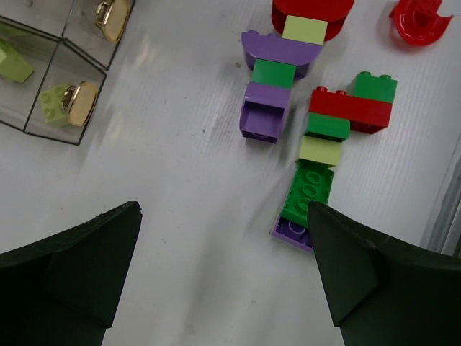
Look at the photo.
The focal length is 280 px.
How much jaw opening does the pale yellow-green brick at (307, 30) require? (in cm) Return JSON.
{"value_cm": 1.8}
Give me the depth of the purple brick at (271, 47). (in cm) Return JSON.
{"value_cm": 21.8}
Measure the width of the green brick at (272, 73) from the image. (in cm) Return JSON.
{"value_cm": 1.9}
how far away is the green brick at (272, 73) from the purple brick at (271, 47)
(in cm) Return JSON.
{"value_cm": 2.1}
